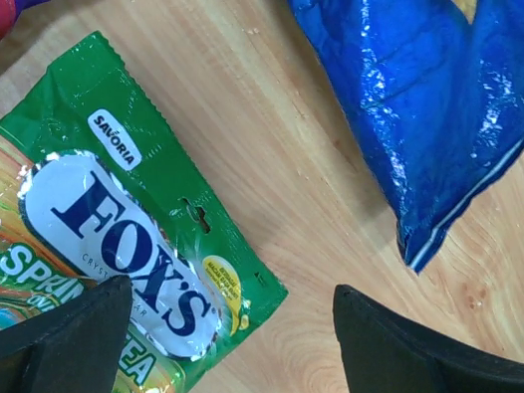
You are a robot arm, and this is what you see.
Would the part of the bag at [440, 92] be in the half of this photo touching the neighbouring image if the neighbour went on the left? No
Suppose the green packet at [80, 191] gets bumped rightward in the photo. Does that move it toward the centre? Yes
